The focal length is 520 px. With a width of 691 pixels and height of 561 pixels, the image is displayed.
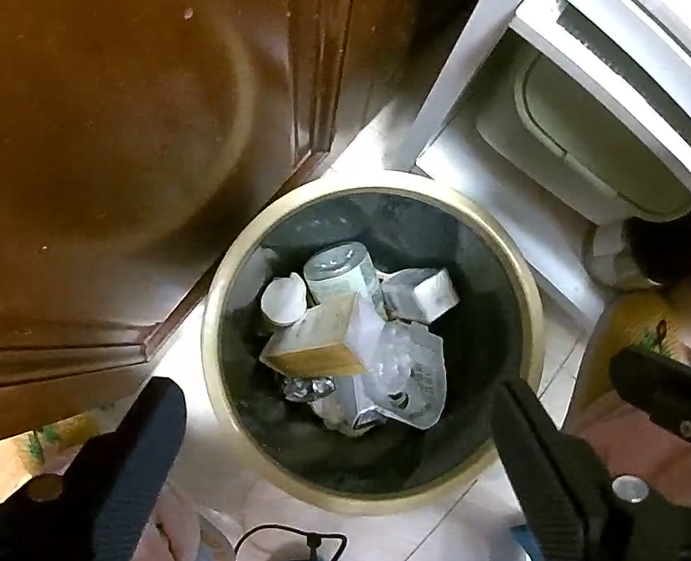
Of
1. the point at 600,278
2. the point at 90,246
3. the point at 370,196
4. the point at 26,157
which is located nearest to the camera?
the point at 26,157

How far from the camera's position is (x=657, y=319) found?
0.408 m

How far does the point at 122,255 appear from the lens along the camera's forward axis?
25.6cm

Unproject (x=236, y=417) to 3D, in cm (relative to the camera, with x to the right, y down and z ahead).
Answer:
(-7.0, 8.8, 32.0)

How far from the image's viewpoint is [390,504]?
30.8cm

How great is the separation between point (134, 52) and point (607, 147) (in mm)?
300

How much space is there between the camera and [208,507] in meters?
0.517

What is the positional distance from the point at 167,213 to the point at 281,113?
0.303ft

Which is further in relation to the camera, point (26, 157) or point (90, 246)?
point (90, 246)

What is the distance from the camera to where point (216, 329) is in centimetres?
32.5

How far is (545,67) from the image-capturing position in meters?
0.297

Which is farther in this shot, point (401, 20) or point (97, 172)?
point (401, 20)

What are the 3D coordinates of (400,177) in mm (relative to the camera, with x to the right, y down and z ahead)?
(37, -69, 339)

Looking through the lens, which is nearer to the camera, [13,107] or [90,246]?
[13,107]

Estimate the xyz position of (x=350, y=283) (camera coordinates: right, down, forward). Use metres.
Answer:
(0.005, 0.003, 0.459)

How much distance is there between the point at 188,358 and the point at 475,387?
0.291m

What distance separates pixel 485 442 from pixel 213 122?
0.267 metres

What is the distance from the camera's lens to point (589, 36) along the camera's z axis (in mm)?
203

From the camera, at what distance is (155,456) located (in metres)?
0.101

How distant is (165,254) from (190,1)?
0.203 m

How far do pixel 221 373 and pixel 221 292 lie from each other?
2.08 inches

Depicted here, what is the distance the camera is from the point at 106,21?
11.6 cm

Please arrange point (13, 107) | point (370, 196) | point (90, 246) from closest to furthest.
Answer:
point (13, 107)
point (90, 246)
point (370, 196)
